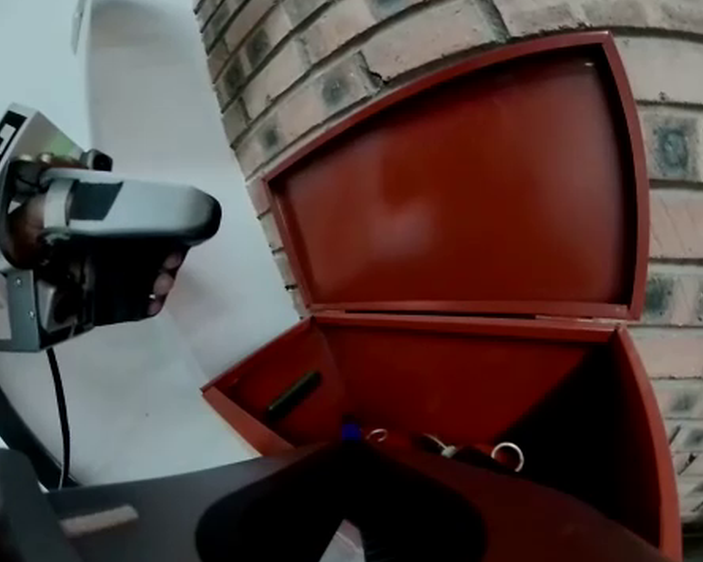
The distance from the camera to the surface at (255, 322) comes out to 14.0 inches.
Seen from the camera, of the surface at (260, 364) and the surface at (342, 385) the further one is the surface at (342, 385).
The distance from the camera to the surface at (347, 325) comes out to 11.5 inches.
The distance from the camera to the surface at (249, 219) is 14.1 inches.
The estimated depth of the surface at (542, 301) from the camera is 6.1 inches.
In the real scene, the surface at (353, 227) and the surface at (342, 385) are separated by 9.3 inches, point to point.
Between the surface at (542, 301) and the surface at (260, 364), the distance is 11.4 inches.
